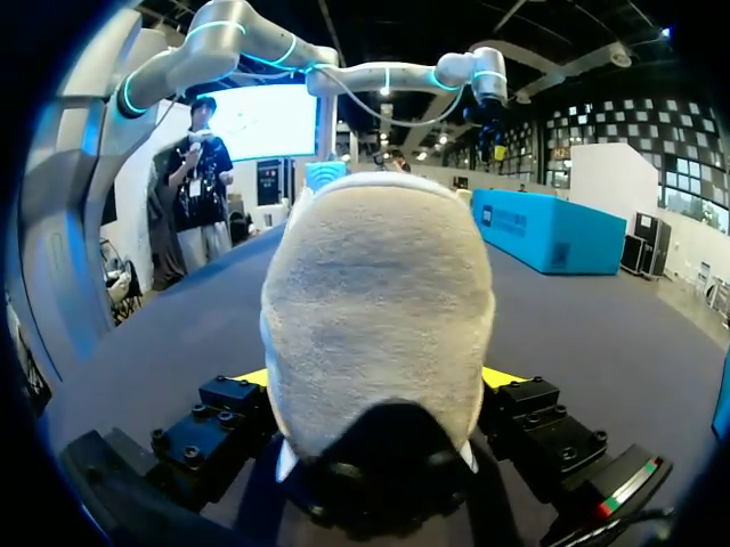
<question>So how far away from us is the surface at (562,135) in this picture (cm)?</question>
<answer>389.5 centimetres.</answer>
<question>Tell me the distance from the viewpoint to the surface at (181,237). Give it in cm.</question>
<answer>110.5 centimetres.</answer>
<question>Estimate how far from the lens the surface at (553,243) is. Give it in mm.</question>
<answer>344 millimetres.</answer>
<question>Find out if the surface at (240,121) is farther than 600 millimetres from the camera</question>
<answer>Yes.</answer>
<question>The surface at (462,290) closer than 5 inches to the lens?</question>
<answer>Yes.</answer>
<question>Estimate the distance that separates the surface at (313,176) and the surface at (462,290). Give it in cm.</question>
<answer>321.9 centimetres.</answer>
